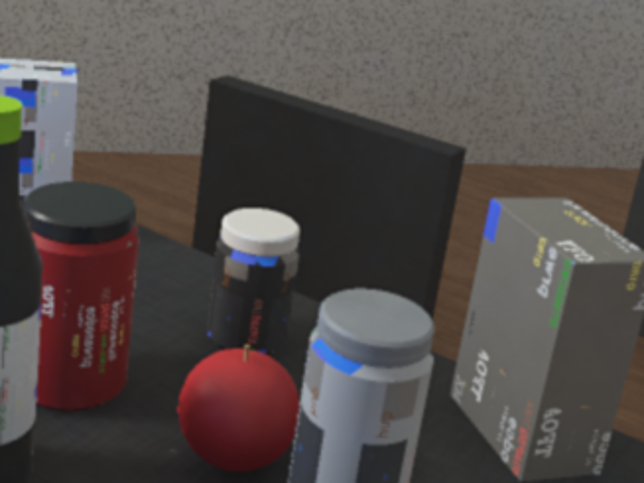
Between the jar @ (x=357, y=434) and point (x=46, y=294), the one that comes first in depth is the jar @ (x=357, y=434).
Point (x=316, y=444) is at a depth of 0.538 meters.
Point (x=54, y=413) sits 0.668 meters from the camera.
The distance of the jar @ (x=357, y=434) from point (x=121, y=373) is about 0.221 meters.
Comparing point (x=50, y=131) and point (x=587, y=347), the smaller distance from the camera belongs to point (x=587, y=347).
